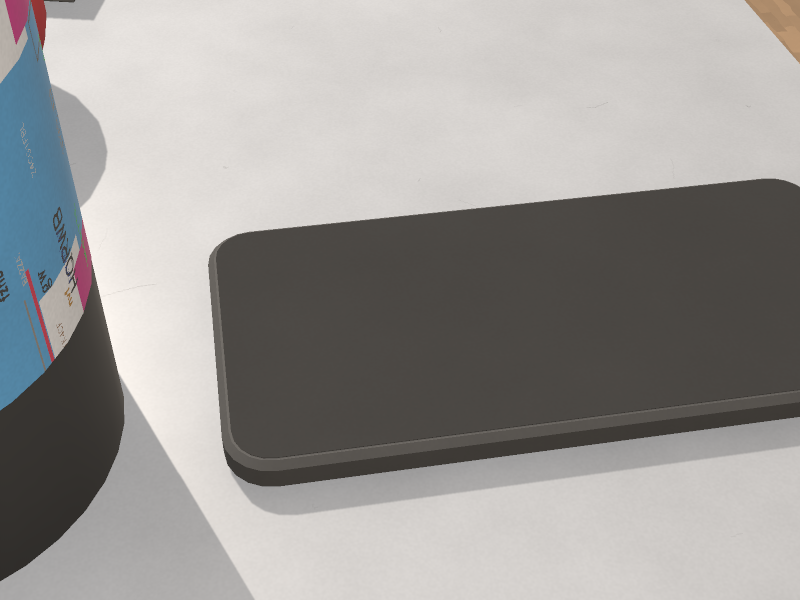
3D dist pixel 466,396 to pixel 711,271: 7.1 centimetres
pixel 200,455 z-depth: 23.3 centimetres
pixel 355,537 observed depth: 21.9 centimetres
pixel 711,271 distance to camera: 26.4 centimetres
